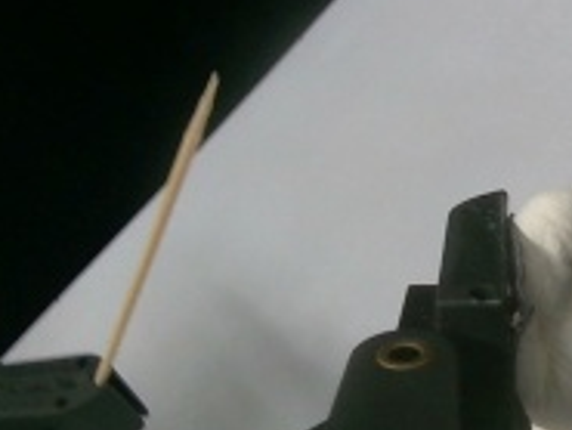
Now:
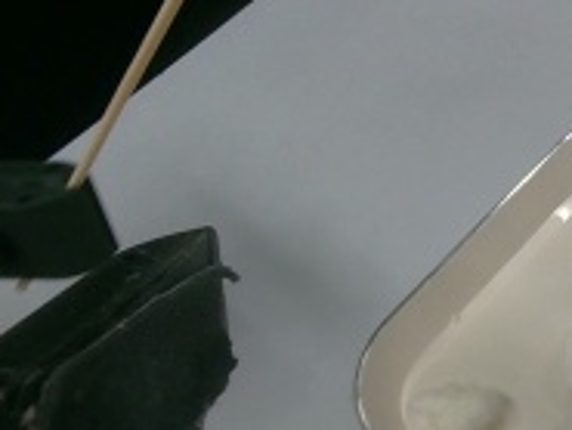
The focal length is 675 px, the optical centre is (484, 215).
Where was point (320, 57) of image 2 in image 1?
[325, 134]
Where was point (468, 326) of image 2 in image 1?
hidden
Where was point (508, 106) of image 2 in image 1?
[499, 170]
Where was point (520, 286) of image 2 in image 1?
hidden
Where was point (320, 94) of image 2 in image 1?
[327, 172]
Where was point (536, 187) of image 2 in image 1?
hidden
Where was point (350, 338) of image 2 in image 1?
hidden
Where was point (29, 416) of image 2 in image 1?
on the gripper
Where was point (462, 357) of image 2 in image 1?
out of view
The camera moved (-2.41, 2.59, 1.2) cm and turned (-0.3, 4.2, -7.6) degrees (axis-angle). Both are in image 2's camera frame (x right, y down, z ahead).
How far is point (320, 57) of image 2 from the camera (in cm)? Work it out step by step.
In image 1: (325, 134)
Lens distortion: small
Without the rotation = (325, 134) rotated by (0.3, -4.2, 7.6) degrees = (284, 105)
Parallax in y = 105 - 57 = 48 px
Pixels from centre = 105 - 215 = -110 px
Depth = (focal length * move down - pixels from centre * move ahead) / parallax = (675 * 2.59 - (-110) * 1.2) / 48 = (1748.25 - (-132)) / 48 = 1880.25 / 48 = 39.2 cm
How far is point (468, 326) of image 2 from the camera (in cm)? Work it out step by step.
In image 1: hidden, so can't triangulate
Depth ~ 23.5 cm
